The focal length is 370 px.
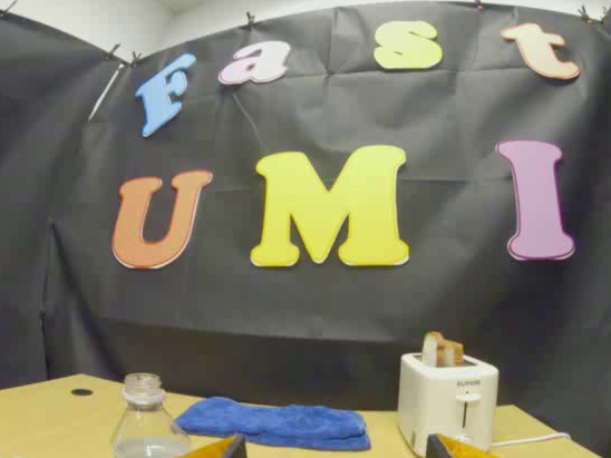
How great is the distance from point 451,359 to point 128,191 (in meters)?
1.044

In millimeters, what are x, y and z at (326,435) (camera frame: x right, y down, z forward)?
(27, 386, 502)

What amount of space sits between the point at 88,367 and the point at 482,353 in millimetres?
1092

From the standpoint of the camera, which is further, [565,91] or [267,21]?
[267,21]

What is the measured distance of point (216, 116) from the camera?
106.2 centimetres

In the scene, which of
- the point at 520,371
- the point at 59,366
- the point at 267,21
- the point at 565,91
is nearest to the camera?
the point at 520,371

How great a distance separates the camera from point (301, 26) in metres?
1.150

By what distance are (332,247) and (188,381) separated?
51.6 cm

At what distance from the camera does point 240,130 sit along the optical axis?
100.1cm

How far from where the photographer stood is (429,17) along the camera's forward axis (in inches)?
38.39

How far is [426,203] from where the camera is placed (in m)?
0.741

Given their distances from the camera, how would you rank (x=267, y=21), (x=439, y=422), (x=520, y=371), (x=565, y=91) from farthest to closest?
(x=267, y=21) > (x=565, y=91) > (x=520, y=371) > (x=439, y=422)

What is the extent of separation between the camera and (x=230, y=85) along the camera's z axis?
110.9 cm

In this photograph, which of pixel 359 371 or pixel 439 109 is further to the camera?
pixel 439 109

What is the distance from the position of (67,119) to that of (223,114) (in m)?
0.768

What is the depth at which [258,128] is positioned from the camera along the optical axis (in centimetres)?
98.2

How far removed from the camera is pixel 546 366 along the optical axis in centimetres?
55.5

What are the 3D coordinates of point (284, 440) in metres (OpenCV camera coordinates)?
(-0.044, 0.392, 0.494)

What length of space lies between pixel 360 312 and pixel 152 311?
0.543 metres

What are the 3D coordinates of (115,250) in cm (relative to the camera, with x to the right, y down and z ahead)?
(-57.6, 5.1, 97.4)

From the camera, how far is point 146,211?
0.992m

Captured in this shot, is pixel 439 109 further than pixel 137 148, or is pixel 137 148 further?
pixel 137 148

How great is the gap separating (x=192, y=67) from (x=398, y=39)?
774mm
